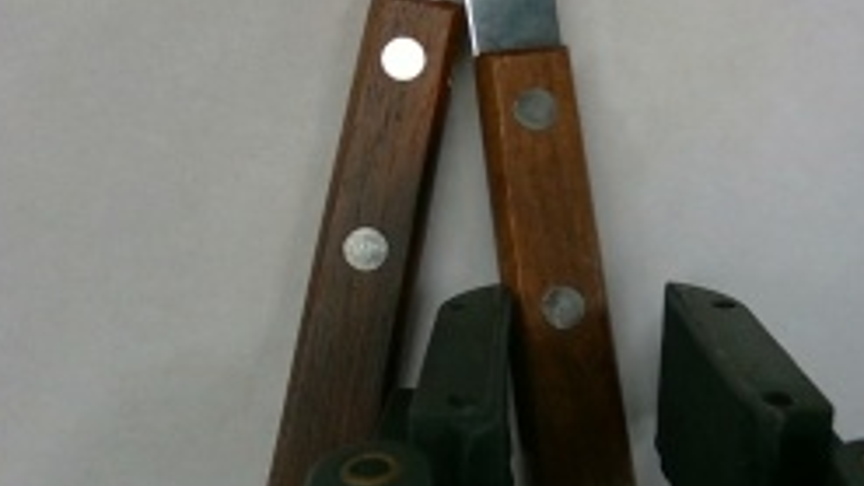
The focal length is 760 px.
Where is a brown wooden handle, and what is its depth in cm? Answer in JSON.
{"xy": [397, 106], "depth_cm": 10.6}
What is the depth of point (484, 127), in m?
0.11
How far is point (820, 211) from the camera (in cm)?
11.9
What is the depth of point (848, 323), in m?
0.12
